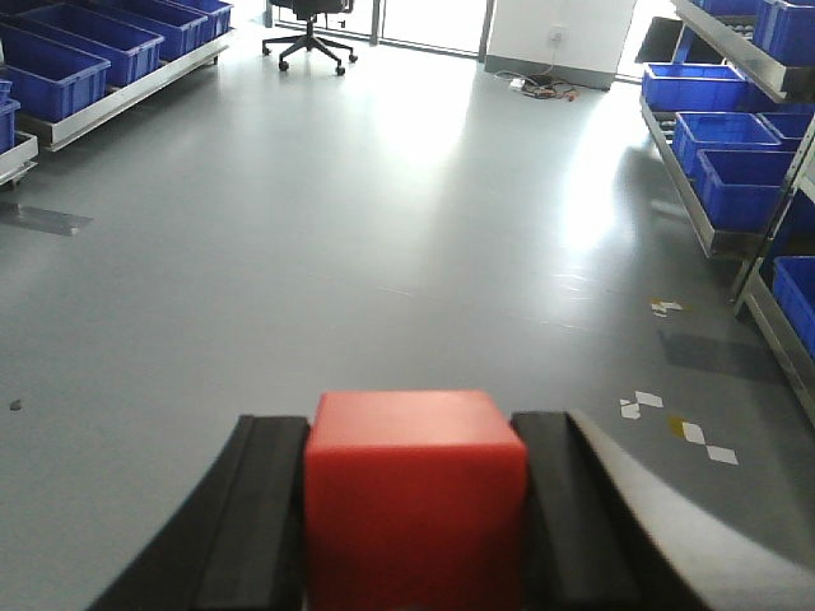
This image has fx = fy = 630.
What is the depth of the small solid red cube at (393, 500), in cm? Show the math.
Physical size: about 3.2 cm
Endpoints: (306, 500), (524, 500)
Size in the image = 524 - 306 = 218 px
Distance = focal length * physical size / size in the image = 630 * 3.2 / 218 = 9.2 cm
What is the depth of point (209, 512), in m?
0.085
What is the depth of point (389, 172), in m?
2.821
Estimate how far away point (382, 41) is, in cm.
478.5
